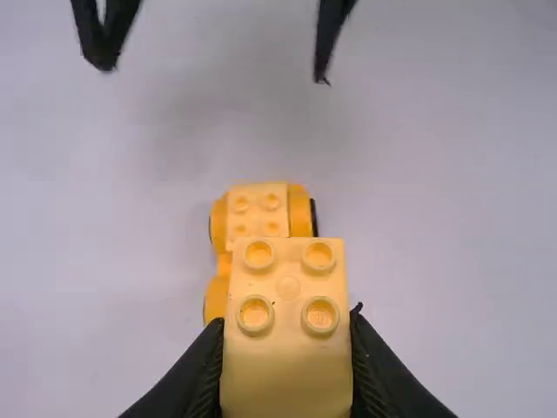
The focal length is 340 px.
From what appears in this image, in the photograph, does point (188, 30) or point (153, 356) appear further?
point (188, 30)

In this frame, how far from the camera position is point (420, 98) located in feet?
0.822

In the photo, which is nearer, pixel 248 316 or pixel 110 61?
pixel 248 316

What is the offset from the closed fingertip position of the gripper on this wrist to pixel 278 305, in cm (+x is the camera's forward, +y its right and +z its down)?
(-0.6, -0.3, -1.0)

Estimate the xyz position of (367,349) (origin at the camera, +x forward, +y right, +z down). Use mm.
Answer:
(72, 17, 29)

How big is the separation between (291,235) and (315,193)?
2.39 inches

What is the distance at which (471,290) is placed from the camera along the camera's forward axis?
0.184 m

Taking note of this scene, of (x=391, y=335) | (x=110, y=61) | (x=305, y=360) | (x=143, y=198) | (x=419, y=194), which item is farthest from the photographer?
(x=143, y=198)

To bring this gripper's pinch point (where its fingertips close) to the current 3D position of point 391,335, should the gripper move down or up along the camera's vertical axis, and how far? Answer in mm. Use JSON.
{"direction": "down", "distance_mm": 31}

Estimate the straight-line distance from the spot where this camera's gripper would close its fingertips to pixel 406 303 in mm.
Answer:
113

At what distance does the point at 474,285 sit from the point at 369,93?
0.155m

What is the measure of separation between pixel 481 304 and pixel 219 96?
0.235 metres

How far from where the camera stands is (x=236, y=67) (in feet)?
0.955

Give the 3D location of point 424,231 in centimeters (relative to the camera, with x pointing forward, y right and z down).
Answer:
(20.3, 8.3, 1.1)

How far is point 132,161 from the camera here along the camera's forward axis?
0.837ft

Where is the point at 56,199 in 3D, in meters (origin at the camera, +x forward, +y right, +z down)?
(0.247, -0.169, -0.009)

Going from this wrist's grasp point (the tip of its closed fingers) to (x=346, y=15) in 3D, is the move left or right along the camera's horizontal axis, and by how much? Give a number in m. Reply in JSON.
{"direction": "right", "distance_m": 0.023}

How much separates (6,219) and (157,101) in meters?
0.142

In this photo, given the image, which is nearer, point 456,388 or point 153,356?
point 456,388

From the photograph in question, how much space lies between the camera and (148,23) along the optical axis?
337 millimetres

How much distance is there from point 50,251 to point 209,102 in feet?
0.517

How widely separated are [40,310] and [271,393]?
19.5cm

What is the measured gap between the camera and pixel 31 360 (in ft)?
0.638

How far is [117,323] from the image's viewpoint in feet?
0.652

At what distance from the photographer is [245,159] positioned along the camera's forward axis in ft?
0.798

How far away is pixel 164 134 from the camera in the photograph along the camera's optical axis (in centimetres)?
26.4

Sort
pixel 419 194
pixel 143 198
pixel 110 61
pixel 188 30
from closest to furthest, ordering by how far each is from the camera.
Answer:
pixel 110 61
pixel 419 194
pixel 143 198
pixel 188 30
